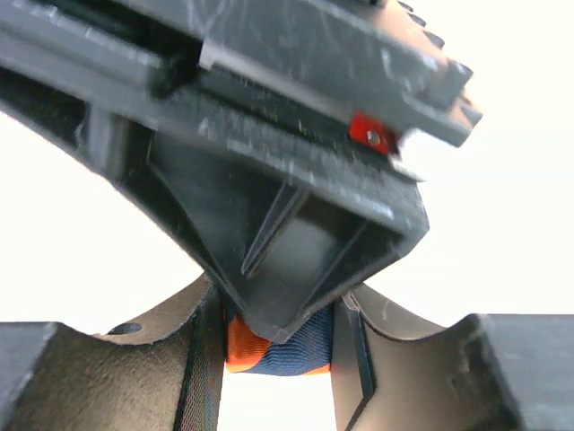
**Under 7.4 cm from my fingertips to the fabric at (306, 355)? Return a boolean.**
True

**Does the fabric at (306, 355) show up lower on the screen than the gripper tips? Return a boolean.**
True

